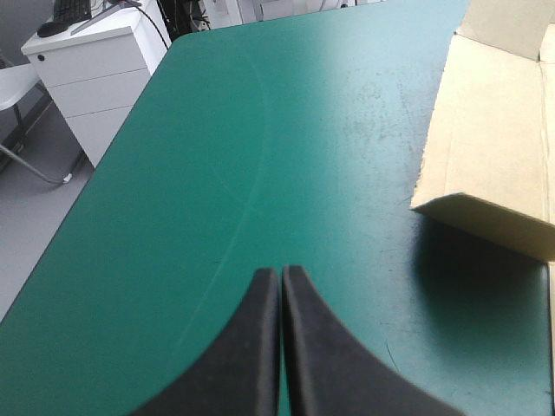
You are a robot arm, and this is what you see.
Depth difference? the surface at (12, 257) vs. the surface at (400, 387). Use cm. 150.5
What's the front-to-back distance from the box at (490, 216) to the surface at (68, 311), relative to the camera in cm? 7.0
